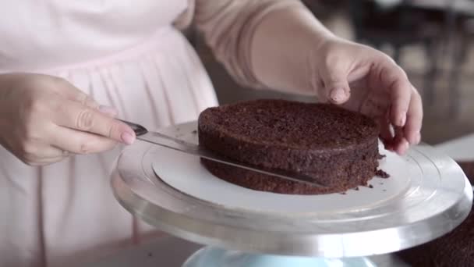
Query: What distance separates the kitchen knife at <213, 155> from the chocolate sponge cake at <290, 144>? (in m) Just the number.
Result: 0.07
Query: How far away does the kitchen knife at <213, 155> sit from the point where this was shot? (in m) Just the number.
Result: 0.80
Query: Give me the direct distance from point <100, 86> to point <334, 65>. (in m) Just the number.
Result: 0.29
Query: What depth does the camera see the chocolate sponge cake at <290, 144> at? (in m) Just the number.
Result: 0.79
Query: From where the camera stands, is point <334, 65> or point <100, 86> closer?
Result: point <334, 65>
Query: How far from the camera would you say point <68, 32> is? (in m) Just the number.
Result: 0.99
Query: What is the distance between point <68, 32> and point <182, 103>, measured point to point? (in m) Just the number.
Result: 0.19
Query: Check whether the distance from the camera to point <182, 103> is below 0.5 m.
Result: No
